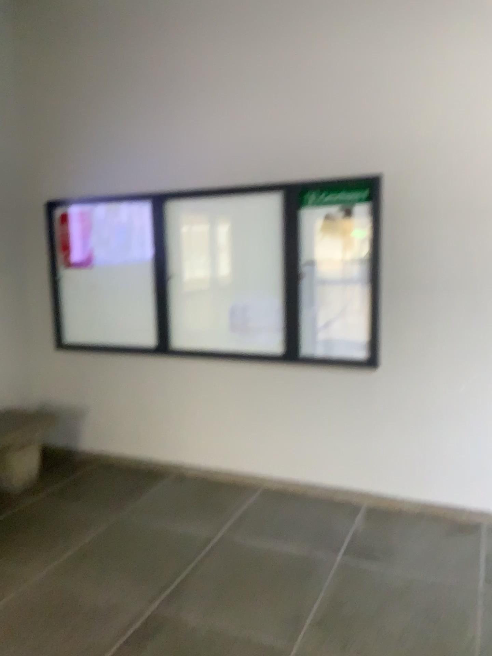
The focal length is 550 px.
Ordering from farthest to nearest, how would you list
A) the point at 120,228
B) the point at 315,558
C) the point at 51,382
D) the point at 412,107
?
the point at 51,382 > the point at 120,228 > the point at 412,107 > the point at 315,558

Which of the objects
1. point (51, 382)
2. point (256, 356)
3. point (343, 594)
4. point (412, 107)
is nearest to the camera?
point (343, 594)

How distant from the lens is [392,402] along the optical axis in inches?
132

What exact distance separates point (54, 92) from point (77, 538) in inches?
122

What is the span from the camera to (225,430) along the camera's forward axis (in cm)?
386

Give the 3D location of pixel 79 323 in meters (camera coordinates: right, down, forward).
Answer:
(-1.28, 0.02, 4.27)

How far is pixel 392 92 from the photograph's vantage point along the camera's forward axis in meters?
3.11

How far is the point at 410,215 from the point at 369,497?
1.73 m

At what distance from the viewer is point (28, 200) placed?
422 cm

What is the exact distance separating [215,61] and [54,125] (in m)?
1.38

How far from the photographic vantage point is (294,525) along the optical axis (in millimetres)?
3139

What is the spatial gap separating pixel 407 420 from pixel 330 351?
62 cm

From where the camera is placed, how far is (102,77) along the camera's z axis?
3893 mm

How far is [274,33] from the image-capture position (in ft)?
11.0

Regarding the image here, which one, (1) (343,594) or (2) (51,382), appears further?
(2) (51,382)

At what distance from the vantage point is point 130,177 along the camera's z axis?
12.8 ft

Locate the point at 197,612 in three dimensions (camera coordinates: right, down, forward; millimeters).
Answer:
(-208, 1274, 2414)

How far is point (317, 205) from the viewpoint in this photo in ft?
11.0

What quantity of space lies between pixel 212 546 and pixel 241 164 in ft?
7.52

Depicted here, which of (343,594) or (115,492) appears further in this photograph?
(115,492)

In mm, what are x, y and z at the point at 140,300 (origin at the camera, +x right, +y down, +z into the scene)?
(-752, -152, 4000)

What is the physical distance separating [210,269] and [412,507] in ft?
6.44

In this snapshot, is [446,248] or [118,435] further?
[118,435]
